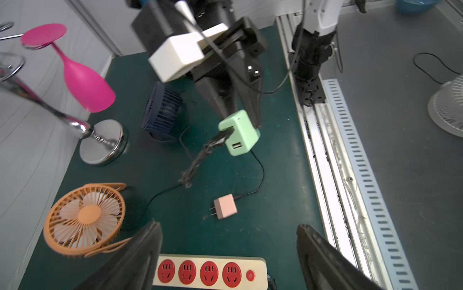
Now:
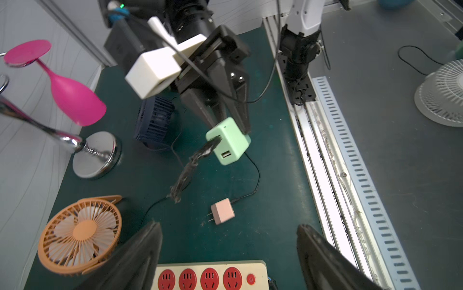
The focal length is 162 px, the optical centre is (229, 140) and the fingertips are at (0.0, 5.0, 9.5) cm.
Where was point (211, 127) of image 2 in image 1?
[223, 118]
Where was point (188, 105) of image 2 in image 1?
[202, 94]
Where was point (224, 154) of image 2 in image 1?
[234, 145]
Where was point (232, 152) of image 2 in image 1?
[243, 144]
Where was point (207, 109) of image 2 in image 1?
[220, 100]
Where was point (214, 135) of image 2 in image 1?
[227, 125]
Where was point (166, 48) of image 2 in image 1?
[192, 34]
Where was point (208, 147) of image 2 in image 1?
[222, 137]
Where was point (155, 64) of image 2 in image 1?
[181, 48]
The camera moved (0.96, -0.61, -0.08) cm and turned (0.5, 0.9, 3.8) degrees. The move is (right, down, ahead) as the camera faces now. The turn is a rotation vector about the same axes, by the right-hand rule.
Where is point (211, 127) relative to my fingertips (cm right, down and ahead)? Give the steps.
Same point in image 1: (223, 118)
Lens distortion: small
Corrected for the turn = (223, 118) rotated by (-0.5, -0.9, -3.8) degrees = (219, 120)
Parallax in x = 219 − 211 = 8 px, too small to triangulate
Depth ≈ 19.5 cm
Right of the camera ≈ -2.1 cm
Down from the camera ≈ -1.4 cm
Offset = (right, down, depth) − fingertips = (-2.1, -1.4, 19.5) − (0.0, 5.0, 9.5) = (-2.1, -6.4, 10.0) cm
Is that point where the fingertips would close? no
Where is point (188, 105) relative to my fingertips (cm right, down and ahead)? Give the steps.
Same point in image 1: (202, 94)
Lens distortion: small
Corrected for the turn = (202, 94) rotated by (-0.5, -0.9, -3.8) degrees = (196, 97)
Parallax in x = 196 − 188 = 8 px, too small to triangulate
Depth ≈ 19.5 cm
Right of the camera ≈ -4.8 cm
Down from the camera ≈ -3.9 cm
Offset = (right, down, depth) − fingertips = (-4.8, -3.9, 19.5) − (0.0, 5.0, 9.5) = (-4.8, -8.9, 10.0) cm
Is that point where the fingertips would close? no
